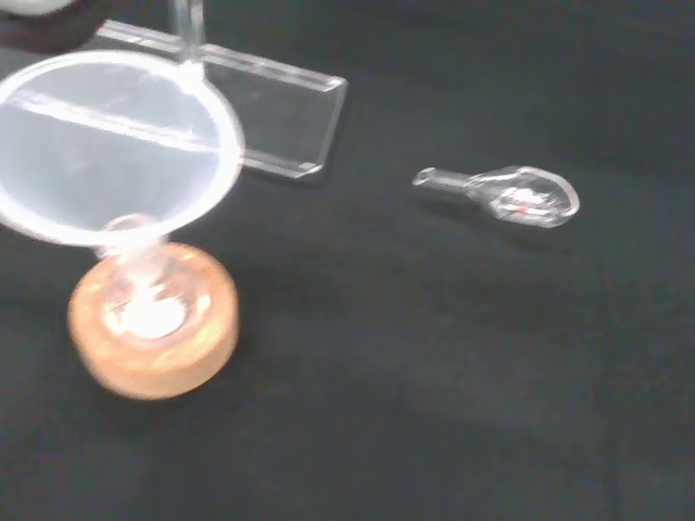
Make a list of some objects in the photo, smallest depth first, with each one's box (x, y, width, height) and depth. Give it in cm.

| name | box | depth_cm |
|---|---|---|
| round wooden stand | [68, 243, 171, 156] | 32.7 |
| clear glass flask | [413, 166, 167, 62] | 44.5 |
| clear acrylic stand | [0, 0, 348, 180] | 47.5 |

